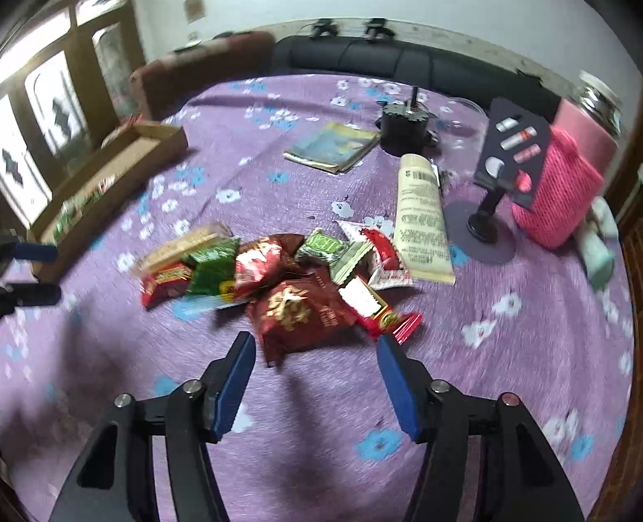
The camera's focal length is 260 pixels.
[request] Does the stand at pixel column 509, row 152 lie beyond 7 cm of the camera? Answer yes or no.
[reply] Yes.
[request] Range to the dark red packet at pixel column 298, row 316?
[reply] ~14 cm.
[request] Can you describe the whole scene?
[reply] A table covered with a floral cloth has a pile of small wrapped packets in the middle. Around them are a tube, a booklet, a shallow tray, a black stand and a bottle. Black gripper fingers reach in from the bottom, and there are seats and a glazed door behind the table.
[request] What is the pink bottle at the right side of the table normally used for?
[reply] It is normally used for holding a drink.
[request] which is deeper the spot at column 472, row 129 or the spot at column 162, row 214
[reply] The spot at column 472, row 129.
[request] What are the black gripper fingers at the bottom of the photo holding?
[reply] Nothing, they are empty.
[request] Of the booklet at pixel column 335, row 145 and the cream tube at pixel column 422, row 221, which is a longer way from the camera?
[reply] The booklet.
